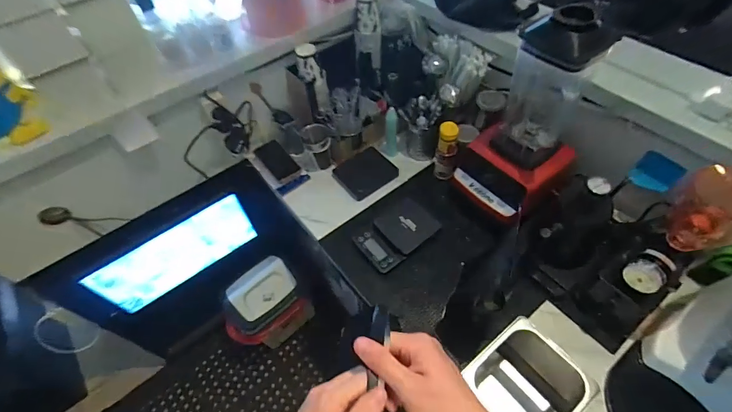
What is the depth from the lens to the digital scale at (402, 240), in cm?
89.5
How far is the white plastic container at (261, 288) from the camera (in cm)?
129.8
